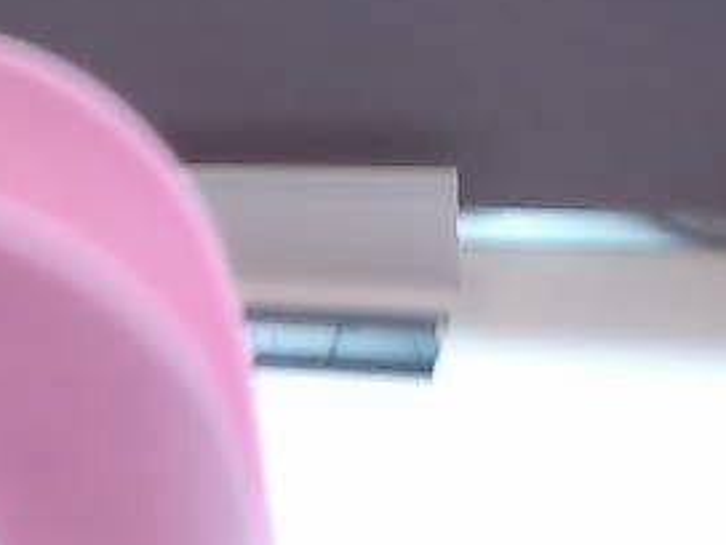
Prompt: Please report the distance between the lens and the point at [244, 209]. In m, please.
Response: The point at [244, 209] sits about 0.582 m away.

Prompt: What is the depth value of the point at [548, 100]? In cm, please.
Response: The point at [548, 100] sits about 55.7 cm away.

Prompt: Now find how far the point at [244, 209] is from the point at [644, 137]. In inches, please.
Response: I'd say 7.3 in.

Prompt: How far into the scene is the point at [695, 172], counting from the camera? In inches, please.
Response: 22.3 in from the camera.

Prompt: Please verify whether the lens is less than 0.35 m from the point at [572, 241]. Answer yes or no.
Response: no

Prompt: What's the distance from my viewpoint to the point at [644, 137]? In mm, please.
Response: Estimated at 559 mm.

